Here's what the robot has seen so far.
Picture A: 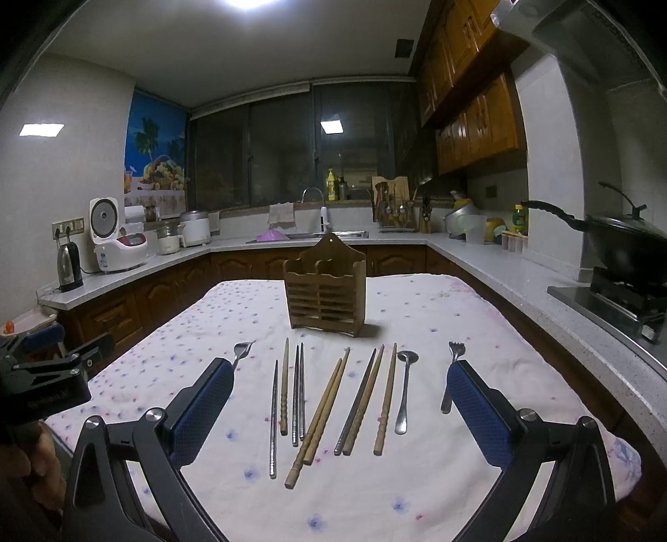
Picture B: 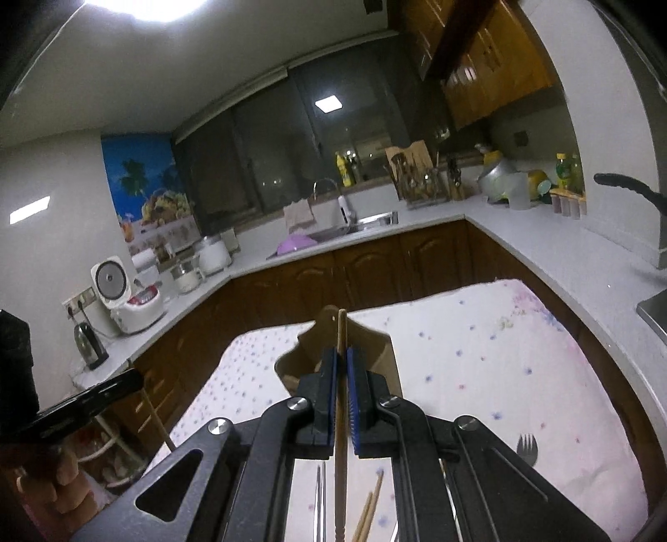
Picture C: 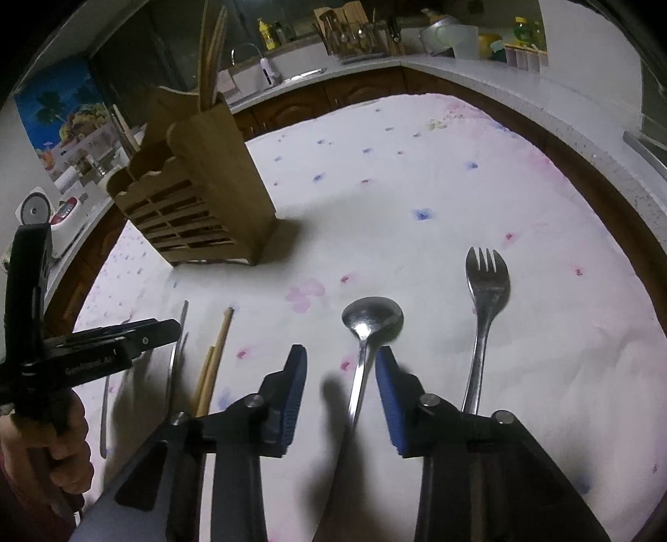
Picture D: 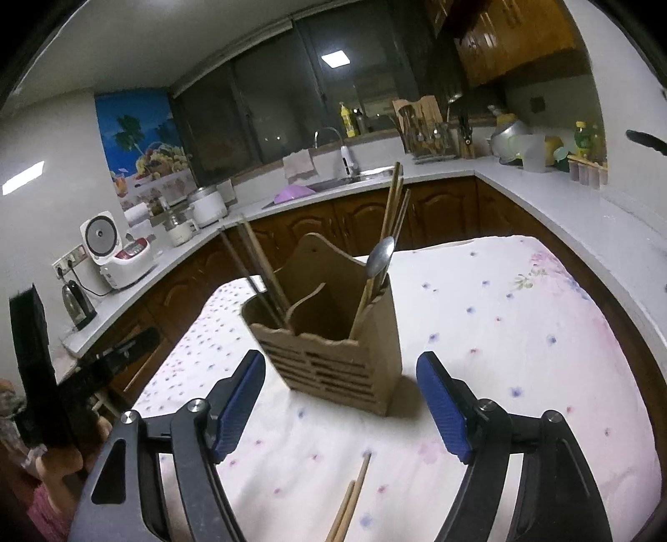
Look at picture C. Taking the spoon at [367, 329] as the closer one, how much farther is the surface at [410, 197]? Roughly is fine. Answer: Approximately 63 mm
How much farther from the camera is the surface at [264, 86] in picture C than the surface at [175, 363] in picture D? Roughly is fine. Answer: 785 mm
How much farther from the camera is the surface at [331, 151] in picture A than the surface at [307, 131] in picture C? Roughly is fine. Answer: 1604 mm
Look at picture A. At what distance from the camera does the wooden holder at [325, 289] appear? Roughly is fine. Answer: Approximately 465 mm
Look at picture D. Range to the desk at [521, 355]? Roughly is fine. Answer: Approximately 246 mm
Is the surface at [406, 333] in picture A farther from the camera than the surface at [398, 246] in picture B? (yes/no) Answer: No
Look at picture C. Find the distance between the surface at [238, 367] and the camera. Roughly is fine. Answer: Approximately 158 mm
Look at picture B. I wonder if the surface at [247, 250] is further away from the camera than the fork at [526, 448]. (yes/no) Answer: Yes
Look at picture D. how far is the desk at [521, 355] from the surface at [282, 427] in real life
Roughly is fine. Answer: Approximately 301 mm
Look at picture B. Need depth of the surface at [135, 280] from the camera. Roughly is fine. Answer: Approximately 1311 mm
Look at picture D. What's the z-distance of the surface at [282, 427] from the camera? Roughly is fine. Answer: Approximately 268 mm
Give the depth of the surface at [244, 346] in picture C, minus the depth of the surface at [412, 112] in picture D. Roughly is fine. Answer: -1006 mm
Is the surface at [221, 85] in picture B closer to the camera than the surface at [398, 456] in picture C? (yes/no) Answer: No
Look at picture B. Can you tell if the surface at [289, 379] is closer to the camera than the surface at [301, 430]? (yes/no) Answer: No
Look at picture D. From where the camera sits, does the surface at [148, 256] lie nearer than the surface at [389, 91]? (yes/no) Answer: Yes
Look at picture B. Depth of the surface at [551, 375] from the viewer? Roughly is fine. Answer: Approximately 271 mm
